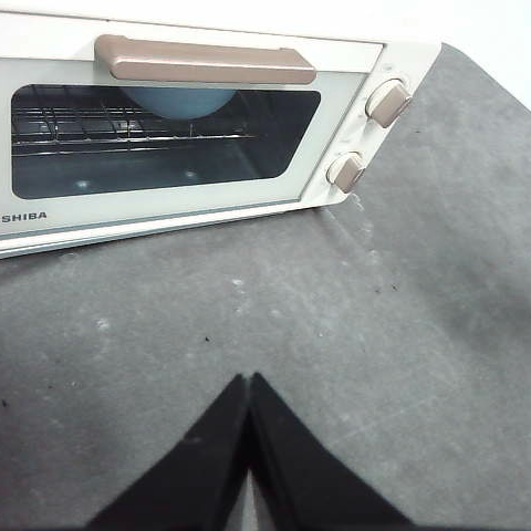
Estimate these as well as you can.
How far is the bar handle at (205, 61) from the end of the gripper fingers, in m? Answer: 0.21 m.
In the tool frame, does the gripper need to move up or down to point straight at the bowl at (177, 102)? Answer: Up.
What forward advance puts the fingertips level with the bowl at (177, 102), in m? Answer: 0.25 m.
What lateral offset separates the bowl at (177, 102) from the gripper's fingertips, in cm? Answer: Left by 5 cm.
